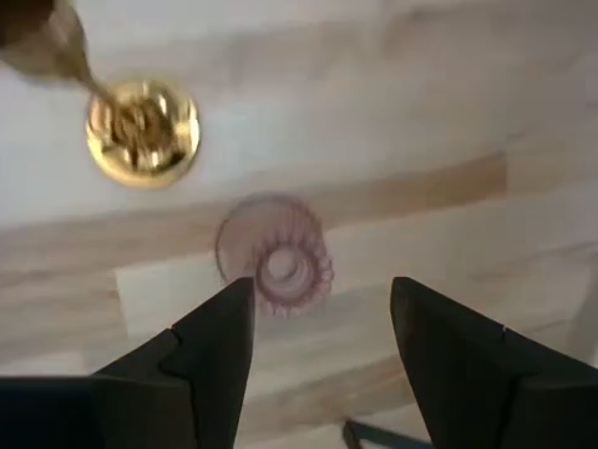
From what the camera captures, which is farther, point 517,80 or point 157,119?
point 517,80

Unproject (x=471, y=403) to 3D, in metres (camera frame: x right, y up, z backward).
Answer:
(0.030, -0.031, -0.070)

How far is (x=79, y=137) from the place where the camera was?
0.231m

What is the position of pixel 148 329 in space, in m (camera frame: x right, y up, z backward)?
(-0.093, -0.065, -0.245)

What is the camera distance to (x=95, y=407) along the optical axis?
0.035 m

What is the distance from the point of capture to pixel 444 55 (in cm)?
26.9

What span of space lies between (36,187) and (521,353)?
252 millimetres

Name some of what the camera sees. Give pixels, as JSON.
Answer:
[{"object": "pink holder", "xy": [277, 255]}]

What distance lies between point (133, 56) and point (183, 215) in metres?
0.096

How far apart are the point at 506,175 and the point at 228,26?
0.685 ft

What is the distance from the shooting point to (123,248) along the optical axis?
23.9 centimetres

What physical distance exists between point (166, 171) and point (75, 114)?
6.0 centimetres

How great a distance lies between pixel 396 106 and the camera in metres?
0.266

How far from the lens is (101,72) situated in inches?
9.03

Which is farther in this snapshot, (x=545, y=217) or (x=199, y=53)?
(x=545, y=217)

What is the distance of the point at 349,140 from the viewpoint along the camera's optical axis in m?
0.261

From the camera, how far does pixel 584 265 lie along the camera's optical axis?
30.0 cm

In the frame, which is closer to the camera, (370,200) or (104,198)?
(104,198)
